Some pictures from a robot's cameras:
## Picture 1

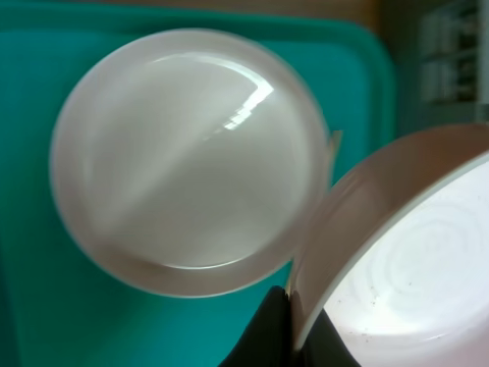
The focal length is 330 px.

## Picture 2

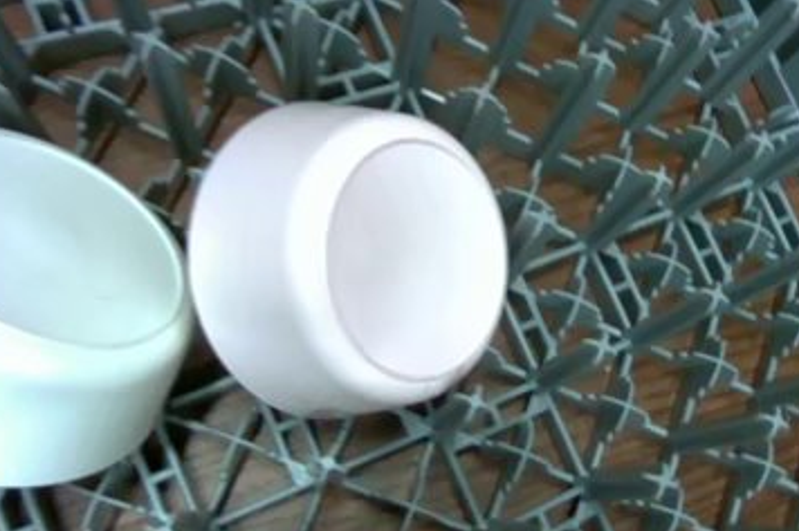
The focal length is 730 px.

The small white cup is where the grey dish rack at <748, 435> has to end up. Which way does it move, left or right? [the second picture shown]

left

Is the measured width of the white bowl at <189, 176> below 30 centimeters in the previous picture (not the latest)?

yes

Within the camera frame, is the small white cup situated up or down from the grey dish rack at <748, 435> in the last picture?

up

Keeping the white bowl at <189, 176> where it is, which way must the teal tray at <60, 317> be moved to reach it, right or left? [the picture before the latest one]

right

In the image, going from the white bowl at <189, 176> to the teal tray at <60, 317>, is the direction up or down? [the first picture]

down

